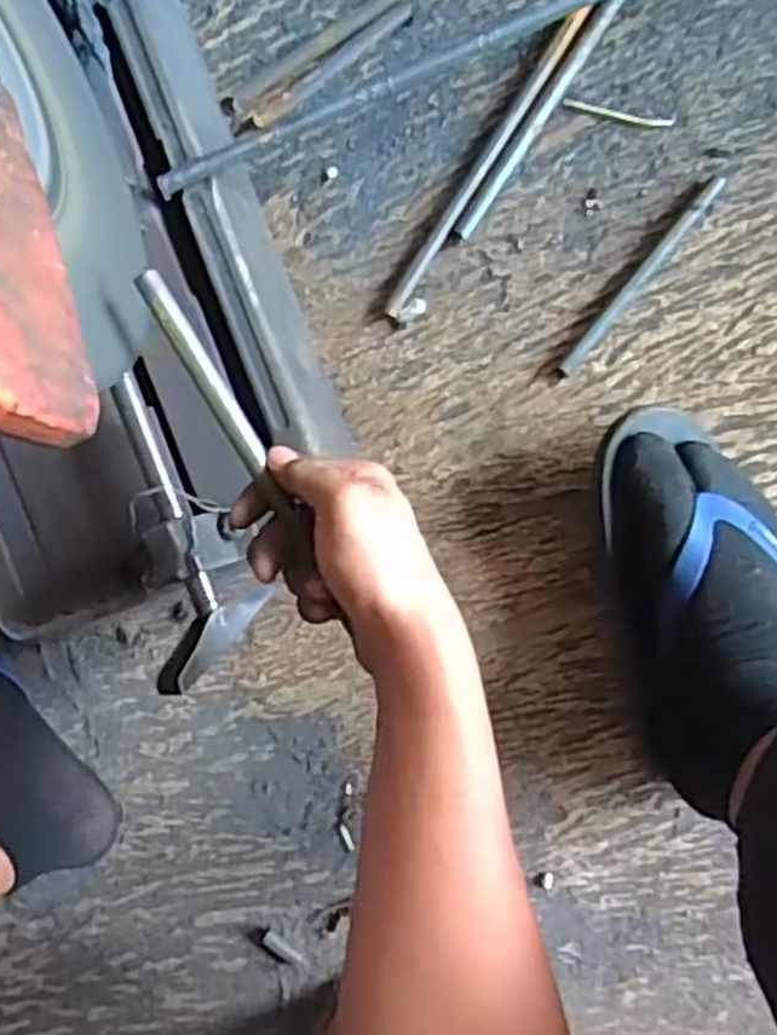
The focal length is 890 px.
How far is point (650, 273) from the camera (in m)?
0.56
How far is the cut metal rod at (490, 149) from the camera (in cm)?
58.3
